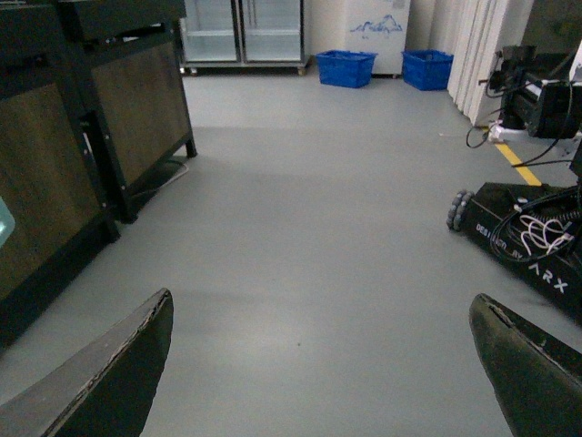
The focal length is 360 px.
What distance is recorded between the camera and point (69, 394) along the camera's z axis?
6.2cm

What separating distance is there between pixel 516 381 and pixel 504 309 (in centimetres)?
1.7

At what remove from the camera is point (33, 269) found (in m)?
0.944

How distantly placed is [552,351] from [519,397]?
0.048ft

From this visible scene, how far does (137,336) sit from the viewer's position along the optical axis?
0.256 ft

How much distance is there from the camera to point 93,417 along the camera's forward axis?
66 mm

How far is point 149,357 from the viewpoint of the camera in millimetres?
84

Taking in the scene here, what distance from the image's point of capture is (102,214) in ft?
4.005

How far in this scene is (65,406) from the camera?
6.0 cm

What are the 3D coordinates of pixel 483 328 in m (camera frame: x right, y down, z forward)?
(0.050, 0.027, 0.093)

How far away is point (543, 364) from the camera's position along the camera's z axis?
7.4cm

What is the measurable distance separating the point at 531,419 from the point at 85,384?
91 millimetres

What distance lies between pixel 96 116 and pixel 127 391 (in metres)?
1.299

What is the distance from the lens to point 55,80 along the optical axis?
1022mm

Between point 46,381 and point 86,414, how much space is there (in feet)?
0.033

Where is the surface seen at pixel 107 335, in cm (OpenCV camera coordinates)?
(-4.0, 2.4, 7.8)

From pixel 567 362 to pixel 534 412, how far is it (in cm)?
1.4

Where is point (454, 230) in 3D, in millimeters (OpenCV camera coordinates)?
(563, 27, 1248)
